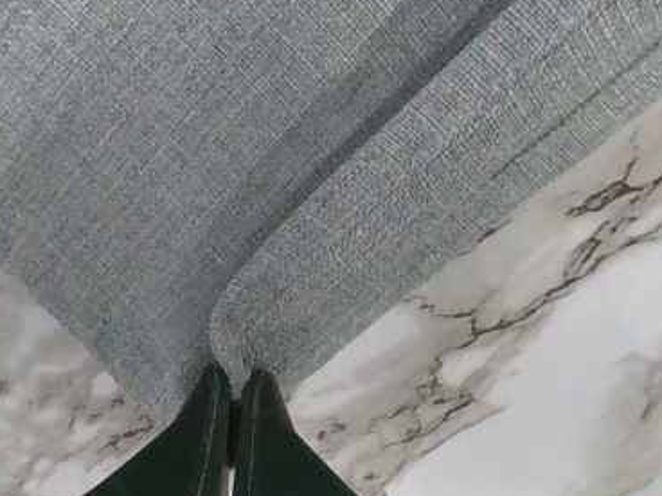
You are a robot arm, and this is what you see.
Operator: I'm trying to figure out if the point at x=234, y=344 or the point at x=522, y=450 is closer to the camera. Which?
Robot: Closer: the point at x=234, y=344
Operator: I'm trying to figure out if the point at x=6, y=318 or the point at x=279, y=31 is closer to the camera. Which?
Robot: Closer: the point at x=279, y=31
Operator: What is the true 3D distance from the point at x=637, y=42 to the point at x=556, y=160?
Robot: I get 0.03 m.
Operator: How much distance separates the camera from the point at x=637, y=42?
Robot: It's 0.14 m away.
Operator: Find the depth of the point at x=556, y=160.
Robot: The camera is 0.15 m from the point at x=556, y=160.
Operator: What's the distance to the point at x=139, y=96 from the camera position?
Robot: Approximately 0.14 m.
